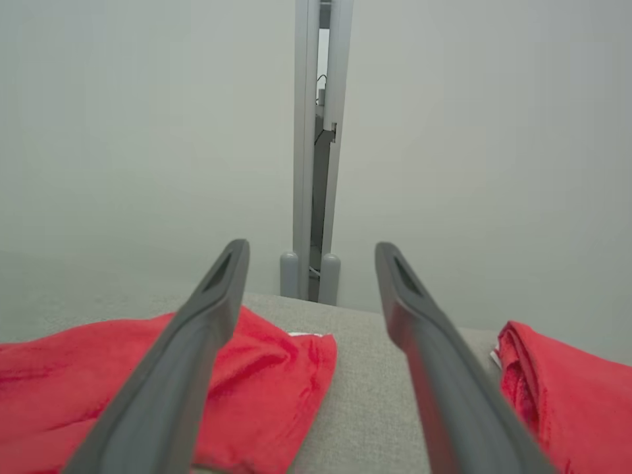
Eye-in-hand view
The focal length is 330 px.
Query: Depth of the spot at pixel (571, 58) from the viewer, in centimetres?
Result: About 46.7 centimetres.
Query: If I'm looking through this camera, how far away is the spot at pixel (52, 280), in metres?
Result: Close to 0.358 metres.
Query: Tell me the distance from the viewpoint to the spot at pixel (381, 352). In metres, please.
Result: 0.282 metres or so.
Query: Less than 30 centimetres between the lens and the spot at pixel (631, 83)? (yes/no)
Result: No.
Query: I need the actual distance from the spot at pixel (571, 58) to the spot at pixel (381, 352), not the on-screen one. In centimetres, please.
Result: Approximately 51.3 centimetres.
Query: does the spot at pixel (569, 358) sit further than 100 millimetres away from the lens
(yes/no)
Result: Yes.
